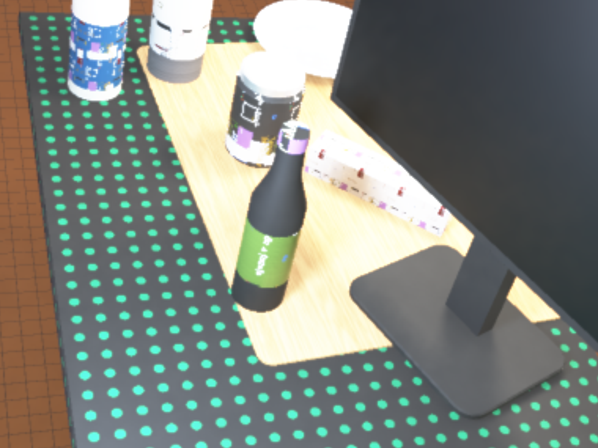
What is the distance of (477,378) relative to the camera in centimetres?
110.8

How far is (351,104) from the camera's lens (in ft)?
3.920

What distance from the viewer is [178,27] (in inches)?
53.10

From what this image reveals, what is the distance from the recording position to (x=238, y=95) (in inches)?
49.41

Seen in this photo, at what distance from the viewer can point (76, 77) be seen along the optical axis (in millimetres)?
1338

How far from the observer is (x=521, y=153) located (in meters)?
1.002

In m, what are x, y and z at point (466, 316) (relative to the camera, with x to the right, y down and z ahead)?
(0.189, 0.105, 1.157)

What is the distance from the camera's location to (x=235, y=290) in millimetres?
1130

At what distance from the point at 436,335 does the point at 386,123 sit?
24.4cm

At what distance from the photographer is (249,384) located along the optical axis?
1061 mm

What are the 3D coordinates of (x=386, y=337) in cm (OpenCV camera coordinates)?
(9.6, 12.5, 113.6)

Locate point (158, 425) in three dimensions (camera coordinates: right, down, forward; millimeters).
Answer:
(-136, 194, 1004)

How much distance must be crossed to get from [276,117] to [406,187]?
0.183 m

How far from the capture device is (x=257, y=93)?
4.058 ft
